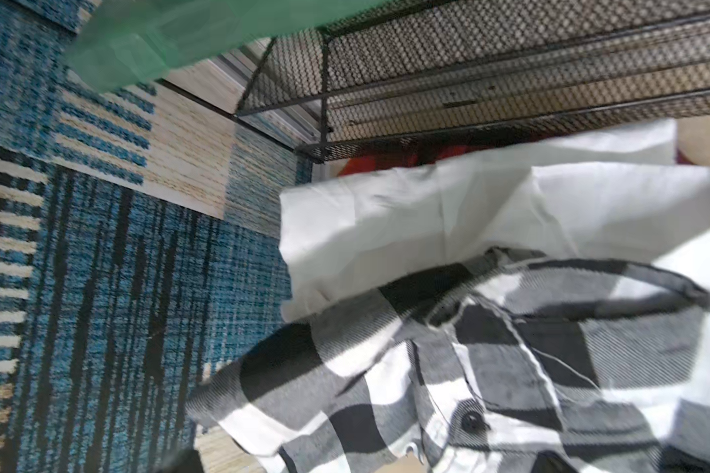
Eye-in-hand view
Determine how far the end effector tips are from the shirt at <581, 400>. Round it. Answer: About 0.12 meters.
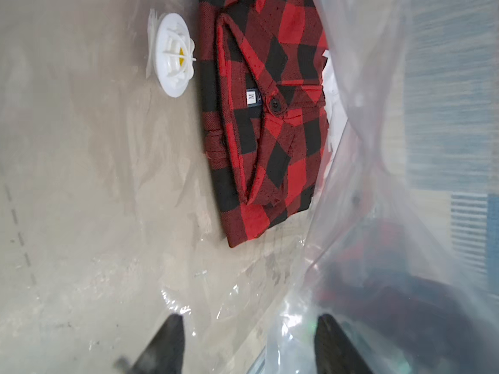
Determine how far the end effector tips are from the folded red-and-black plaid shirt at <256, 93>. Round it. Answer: About 0.22 meters.
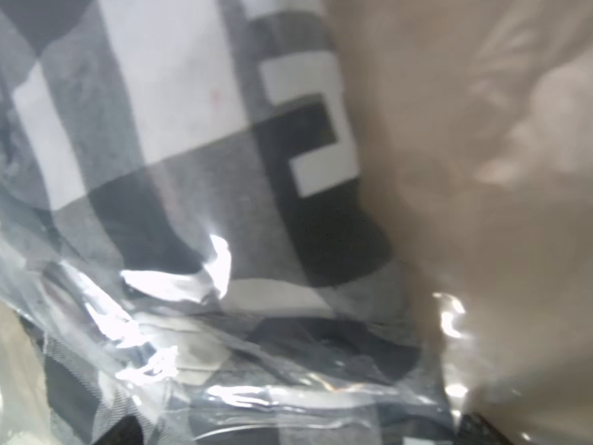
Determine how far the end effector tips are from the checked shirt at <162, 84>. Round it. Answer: About 0.09 meters.
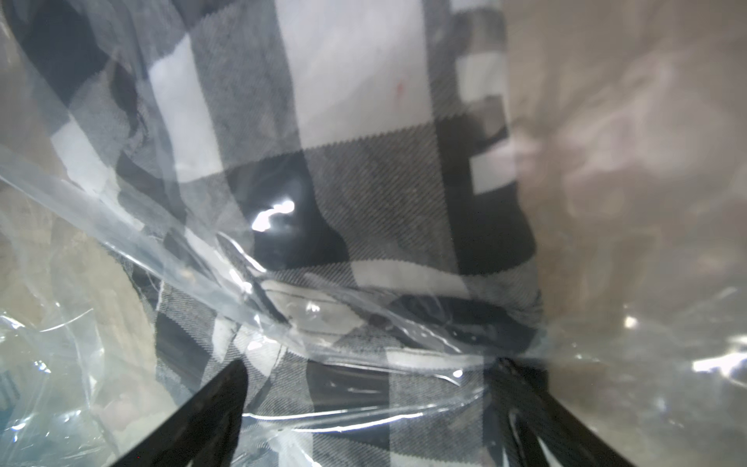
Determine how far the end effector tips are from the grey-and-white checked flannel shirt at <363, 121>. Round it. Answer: About 0.08 meters.
